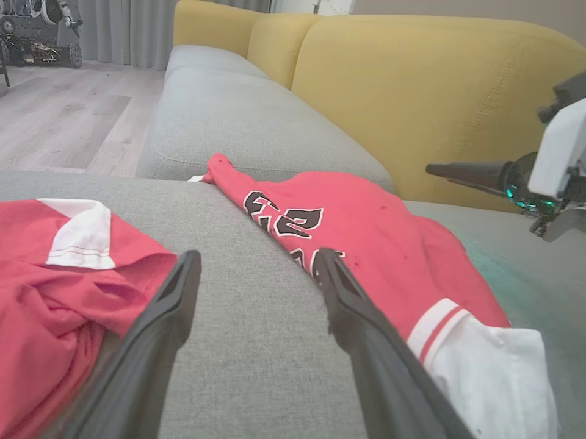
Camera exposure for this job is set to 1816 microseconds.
Check if the surface at (557, 349) is closer to camera than the surface at (123, 64).
Yes.
Nearer to camera: the surface at (224, 333), or the surface at (244, 41)?
The surface at (224, 333).
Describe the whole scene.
A grey sofa with yellow back cushions fills most of the view, with red and white clothing lying on it. Two dark gripper fingers reach in from the bottom, and another black and white robotic gripper enters from the right. A wood-look floor and grey curtains are visible in the background.
How far away does the yellow backrest at (415, 91) sit from the point where this was shot? Report lengths in metres.
About 0.74 m.
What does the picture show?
Red and white garments lie on a grey sofa with yellow back cushions, seen between two dark gripper fingers.
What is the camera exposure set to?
1816 microseconds
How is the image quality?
The scene is brightly lit and slightly washed out, but the main objects are clear.
